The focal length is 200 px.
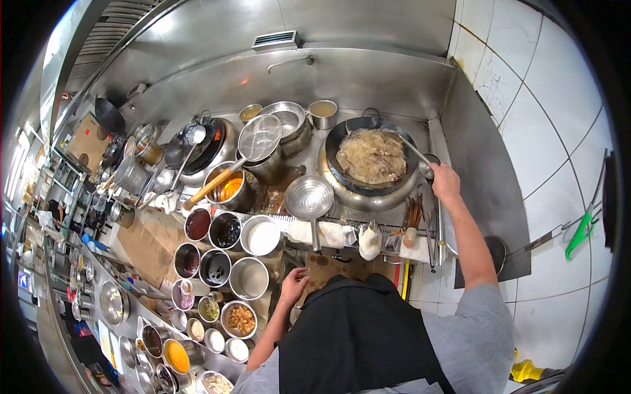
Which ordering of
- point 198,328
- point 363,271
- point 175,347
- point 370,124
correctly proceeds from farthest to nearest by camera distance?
point 363,271 → point 370,124 → point 198,328 → point 175,347

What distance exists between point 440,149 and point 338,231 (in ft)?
2.41

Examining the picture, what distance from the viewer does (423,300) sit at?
95.5 cm

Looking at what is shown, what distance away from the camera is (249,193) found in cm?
98.3

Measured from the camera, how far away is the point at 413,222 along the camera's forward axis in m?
0.80

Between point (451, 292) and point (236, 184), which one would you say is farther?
point (236, 184)

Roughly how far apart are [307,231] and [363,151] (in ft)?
1.46

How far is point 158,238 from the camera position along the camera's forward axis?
1693 millimetres

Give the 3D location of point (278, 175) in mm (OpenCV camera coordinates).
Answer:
(-167, -135, 1036)

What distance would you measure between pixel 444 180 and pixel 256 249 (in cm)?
75.2

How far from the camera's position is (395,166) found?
0.84 m

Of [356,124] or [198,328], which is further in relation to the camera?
[356,124]

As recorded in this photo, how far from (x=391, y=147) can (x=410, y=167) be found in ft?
0.43

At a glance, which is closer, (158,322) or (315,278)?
(158,322)

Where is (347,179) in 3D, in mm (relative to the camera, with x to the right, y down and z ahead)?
(164, -97, 878)

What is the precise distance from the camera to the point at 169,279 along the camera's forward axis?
4.901ft

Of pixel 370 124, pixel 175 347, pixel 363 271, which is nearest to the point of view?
pixel 175 347

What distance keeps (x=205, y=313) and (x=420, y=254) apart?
98.6 centimetres

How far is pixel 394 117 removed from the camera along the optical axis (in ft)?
3.67

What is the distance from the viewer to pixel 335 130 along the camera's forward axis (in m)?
0.90

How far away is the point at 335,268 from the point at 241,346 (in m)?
0.94

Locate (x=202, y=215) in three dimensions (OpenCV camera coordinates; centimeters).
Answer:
(-51.2, 6.5, 85.7)

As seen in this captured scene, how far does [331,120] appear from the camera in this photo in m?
1.13
